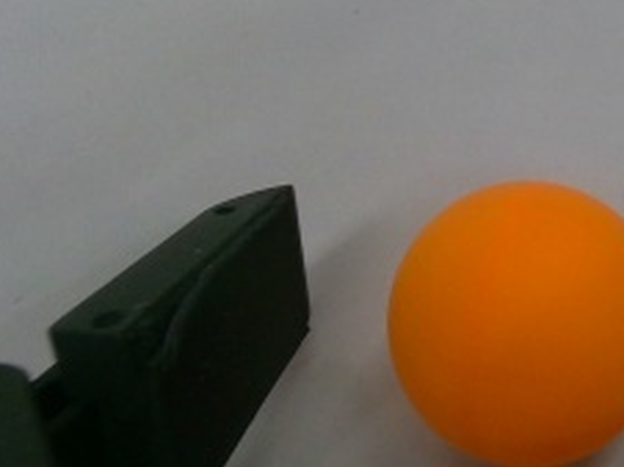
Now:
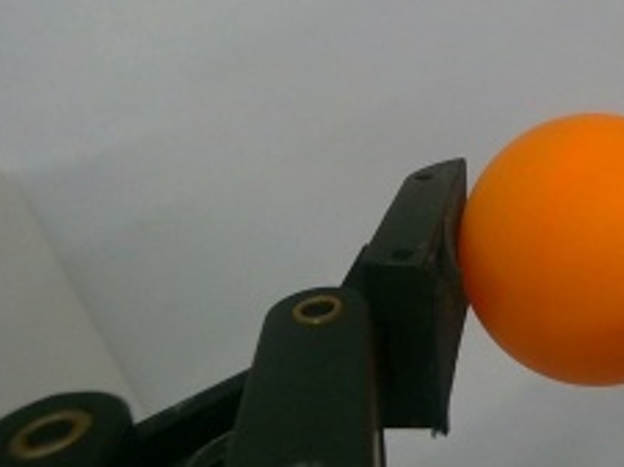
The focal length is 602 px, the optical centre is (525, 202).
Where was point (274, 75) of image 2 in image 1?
out of view
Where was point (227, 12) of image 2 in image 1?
out of view
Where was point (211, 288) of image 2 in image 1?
out of view
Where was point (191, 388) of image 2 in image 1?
out of view
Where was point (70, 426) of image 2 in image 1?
on the gripper
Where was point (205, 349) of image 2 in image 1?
out of view
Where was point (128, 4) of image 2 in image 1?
out of view
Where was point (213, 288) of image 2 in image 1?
out of view
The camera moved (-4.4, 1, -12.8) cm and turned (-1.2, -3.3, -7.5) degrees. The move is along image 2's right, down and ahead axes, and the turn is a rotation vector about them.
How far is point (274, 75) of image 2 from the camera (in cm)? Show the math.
In image 1: out of view, so can't triangulate
Depth ~ 23.8 cm
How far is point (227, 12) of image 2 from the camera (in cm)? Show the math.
In image 1: out of view, so can't triangulate
Depth ~ 24.6 cm
